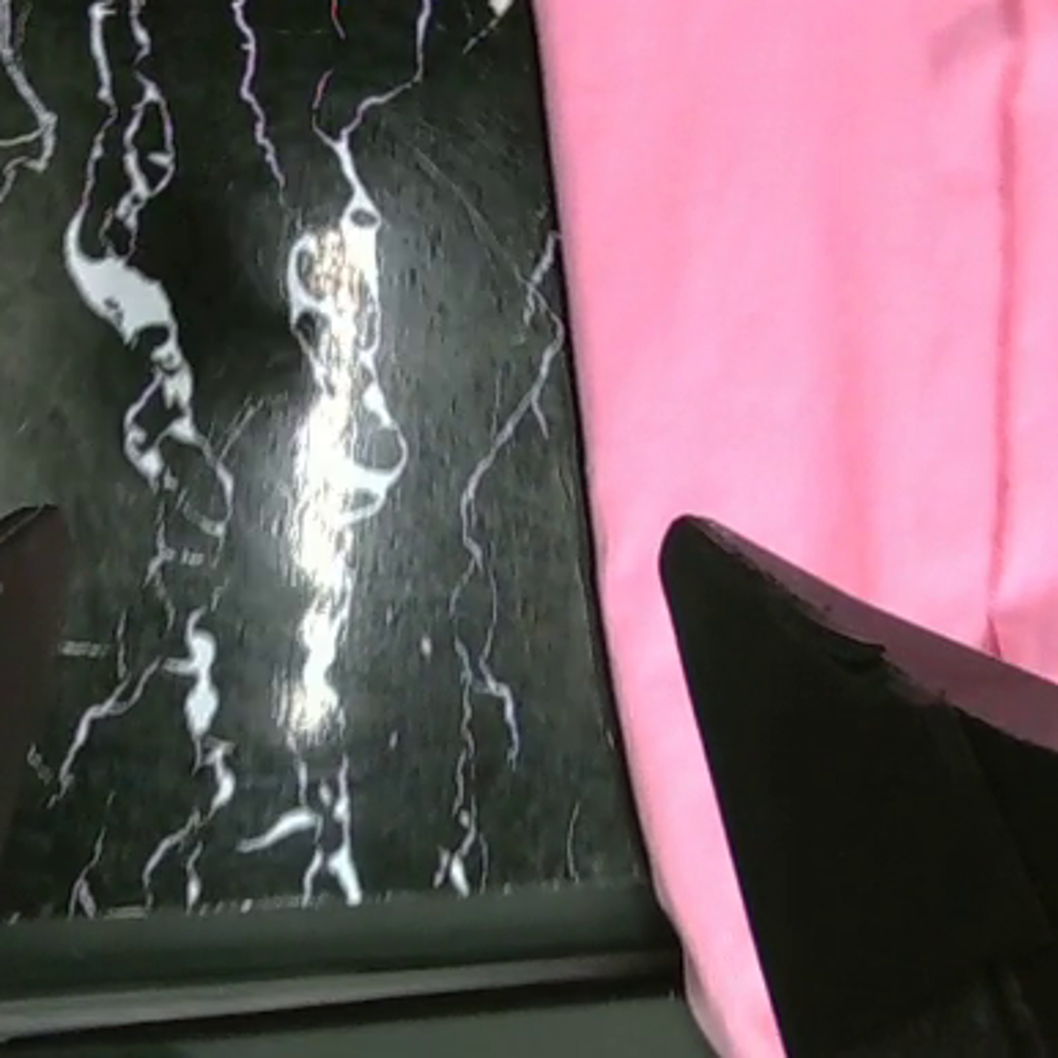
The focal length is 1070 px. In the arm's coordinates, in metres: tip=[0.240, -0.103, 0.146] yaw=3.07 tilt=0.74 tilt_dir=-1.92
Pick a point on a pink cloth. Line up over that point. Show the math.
Pink cloth: at (897, 9)
Going straight down, the gripper lands at: (246, 400)
Offset right in the image ≈ 0.181 m
Offset up in the image ≈ 0.107 m
Image right, in the arm's axes = (cos(yaw), sin(yaw)) = (cos(3.07), sin(3.07)) = (-0.997, 0.072)
Image up, in the arm's axes = (-sin(yaw), cos(yaw)) = (-0.072, -0.997)
Move = offset right * image right + offset up * image up = 0.181 * (-0.997, 0.072) + 0.107 * (-0.072, -0.997) = (-0.188, -0.094) m
Goal = tip + move = (0.240, -0.103) + (-0.188, -0.094) = (0.052, -0.197) m
Distance to move = sqrt((-0.188)^2 + (-0.094)^2) = 0.210 m
Lined up before the move (within 0.02 m)? 0.210 >= 0.02, so no
